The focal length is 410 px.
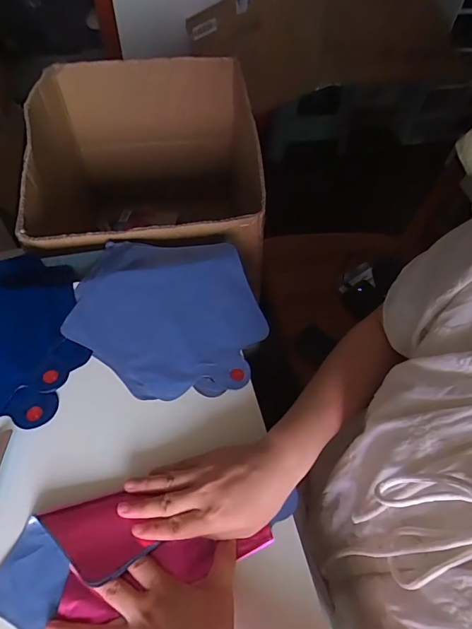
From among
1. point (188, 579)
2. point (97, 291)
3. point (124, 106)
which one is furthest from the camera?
point (124, 106)

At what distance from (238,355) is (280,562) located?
0.690 ft

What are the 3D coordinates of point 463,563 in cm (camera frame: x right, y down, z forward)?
(13.0, 14.2, 23.5)

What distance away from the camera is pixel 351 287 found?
99.5 cm

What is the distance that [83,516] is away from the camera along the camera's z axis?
37.0 cm

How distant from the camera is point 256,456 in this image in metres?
0.37

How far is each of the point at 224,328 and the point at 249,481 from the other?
194 millimetres

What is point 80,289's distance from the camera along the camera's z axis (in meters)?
0.52

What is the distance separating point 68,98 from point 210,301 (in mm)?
656

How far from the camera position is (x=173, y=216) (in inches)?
45.31

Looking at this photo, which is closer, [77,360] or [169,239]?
[77,360]

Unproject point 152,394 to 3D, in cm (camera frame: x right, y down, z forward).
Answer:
(-9.1, 8.8, 44.9)

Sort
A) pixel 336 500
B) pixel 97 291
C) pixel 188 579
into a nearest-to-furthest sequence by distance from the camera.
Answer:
pixel 188 579 → pixel 336 500 → pixel 97 291

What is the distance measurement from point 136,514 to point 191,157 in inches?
37.67

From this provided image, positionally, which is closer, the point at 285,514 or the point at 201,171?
the point at 285,514

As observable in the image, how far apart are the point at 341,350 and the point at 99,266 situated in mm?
331

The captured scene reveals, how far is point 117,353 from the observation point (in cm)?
47.4

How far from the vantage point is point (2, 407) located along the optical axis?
0.43m

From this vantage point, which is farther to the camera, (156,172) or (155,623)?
(156,172)

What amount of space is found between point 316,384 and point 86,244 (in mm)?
391

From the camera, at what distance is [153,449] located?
1.385 feet

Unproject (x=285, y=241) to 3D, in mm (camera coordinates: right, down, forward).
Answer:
(131, -192, 1082)

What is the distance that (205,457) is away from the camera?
0.39 m
